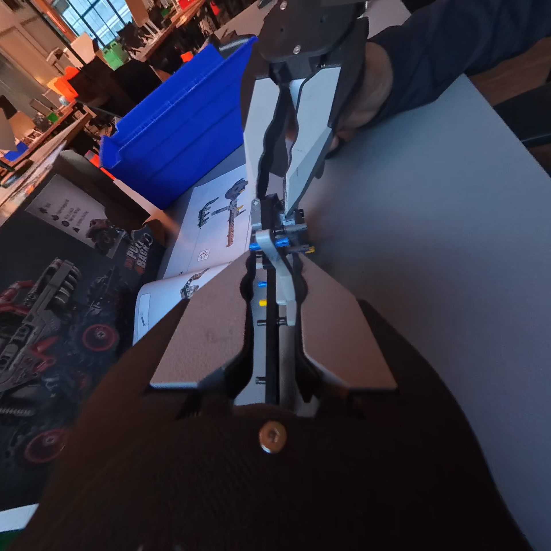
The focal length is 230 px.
[INFO] pixel [411, 473] depth (from camera): 0.045 m
[INFO] how much farther pixel [186, 37] is than pixel [517, 492]: 3.143 m
[INFO] pixel [331, 68] depth: 0.158 m
[INFO] depth reading for pixel [172, 160]: 0.359 m
[INFO] pixel [71, 73] distance to camera: 3.630 m
